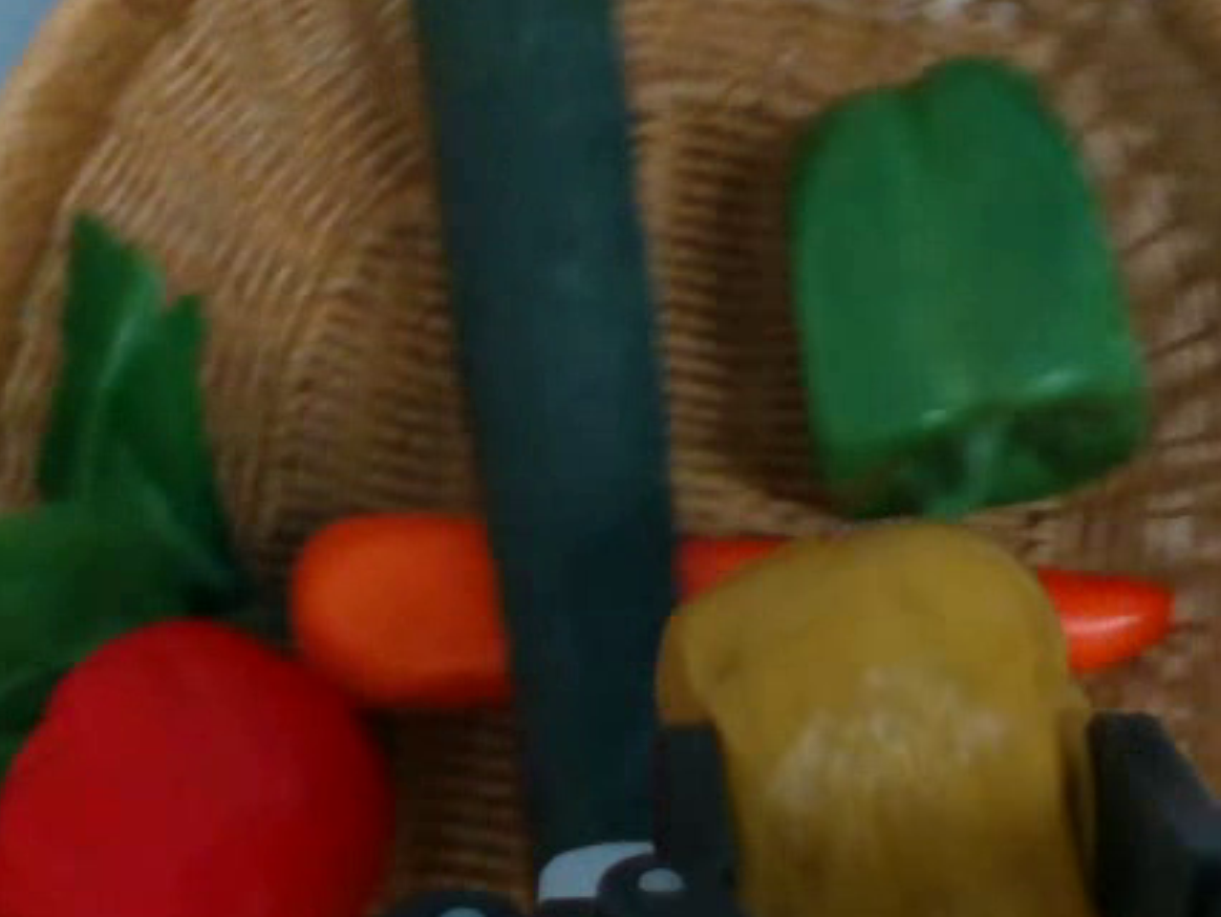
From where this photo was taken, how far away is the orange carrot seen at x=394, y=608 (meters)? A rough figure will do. 0.34 m or so.
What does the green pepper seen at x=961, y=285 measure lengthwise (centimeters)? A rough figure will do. 8 cm, roughly.
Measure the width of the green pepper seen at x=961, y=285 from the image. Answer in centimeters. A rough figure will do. Around 6 cm across.
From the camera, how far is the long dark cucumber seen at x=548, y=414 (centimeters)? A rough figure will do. Roughly 30 cm.
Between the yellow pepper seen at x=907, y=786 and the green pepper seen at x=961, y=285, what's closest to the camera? The nearer one is the yellow pepper.
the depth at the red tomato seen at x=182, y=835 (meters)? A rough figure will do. I'd say 0.31 m.
